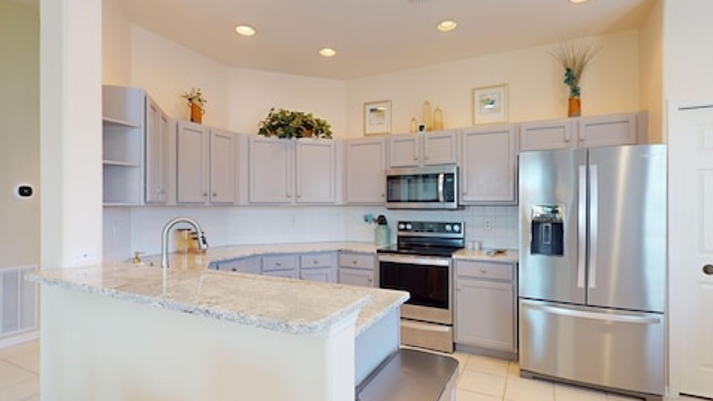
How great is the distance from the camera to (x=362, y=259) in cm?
382

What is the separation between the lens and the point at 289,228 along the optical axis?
4.46m

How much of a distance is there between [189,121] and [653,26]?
408cm

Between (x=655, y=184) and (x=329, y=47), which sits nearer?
(x=655, y=184)

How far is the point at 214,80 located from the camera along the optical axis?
406 cm

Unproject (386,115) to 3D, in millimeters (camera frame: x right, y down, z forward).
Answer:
(375, -1051, 4415)

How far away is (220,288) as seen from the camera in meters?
1.37

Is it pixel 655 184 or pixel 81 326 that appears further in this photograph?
pixel 655 184

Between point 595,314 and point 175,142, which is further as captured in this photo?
point 175,142

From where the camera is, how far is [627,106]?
3.29 meters

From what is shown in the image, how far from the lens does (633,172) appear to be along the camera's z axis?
252 centimetres

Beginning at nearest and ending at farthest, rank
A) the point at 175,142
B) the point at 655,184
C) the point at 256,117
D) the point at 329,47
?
the point at 655,184
the point at 175,142
the point at 329,47
the point at 256,117

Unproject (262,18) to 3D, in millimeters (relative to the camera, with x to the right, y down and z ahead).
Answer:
(-821, -1589, 3134)

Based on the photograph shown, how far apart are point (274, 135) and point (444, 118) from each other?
197 cm

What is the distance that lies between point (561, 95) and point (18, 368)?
5427 millimetres

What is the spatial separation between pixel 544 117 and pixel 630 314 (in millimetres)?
1996

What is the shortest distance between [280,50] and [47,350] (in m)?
3.14

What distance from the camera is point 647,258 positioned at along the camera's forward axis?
2.49 meters

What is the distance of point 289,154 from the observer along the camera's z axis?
412 centimetres

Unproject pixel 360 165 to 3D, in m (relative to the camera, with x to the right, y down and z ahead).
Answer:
(0.06, -0.41, 4.15)

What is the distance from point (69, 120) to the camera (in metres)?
1.89

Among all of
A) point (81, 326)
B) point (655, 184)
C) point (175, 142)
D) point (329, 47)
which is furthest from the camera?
point (329, 47)

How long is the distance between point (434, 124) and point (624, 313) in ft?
8.10
